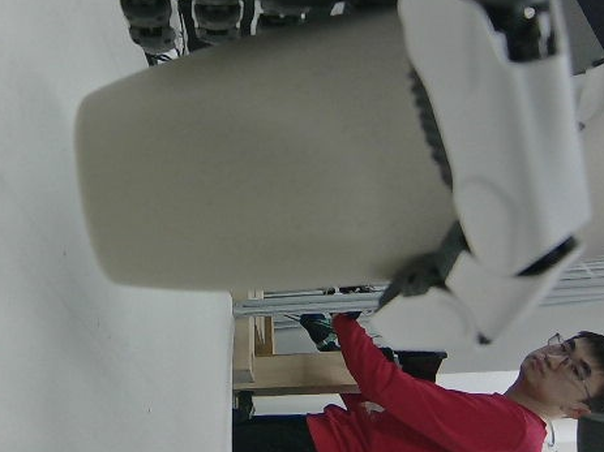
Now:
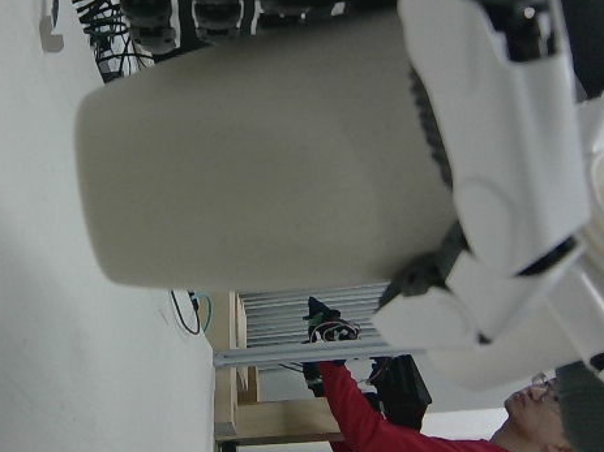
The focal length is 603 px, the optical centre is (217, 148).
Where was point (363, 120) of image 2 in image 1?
moved
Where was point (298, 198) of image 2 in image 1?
moved
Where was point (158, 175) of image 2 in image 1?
moved
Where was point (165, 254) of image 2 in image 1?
moved
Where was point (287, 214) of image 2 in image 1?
moved
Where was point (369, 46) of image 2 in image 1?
moved
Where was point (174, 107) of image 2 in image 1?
moved
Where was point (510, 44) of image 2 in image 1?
on the gripper
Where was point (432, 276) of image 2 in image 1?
on the gripper
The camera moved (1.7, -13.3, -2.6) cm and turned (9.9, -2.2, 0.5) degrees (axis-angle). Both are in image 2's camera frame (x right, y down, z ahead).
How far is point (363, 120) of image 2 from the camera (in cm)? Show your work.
Match in image 1: it moved, so can't triangulate
Depth by eye ≈ 11.4 cm
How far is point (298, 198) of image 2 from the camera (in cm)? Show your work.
Match in image 1: it moved, so can't triangulate
Depth by eye ≈ 11.8 cm
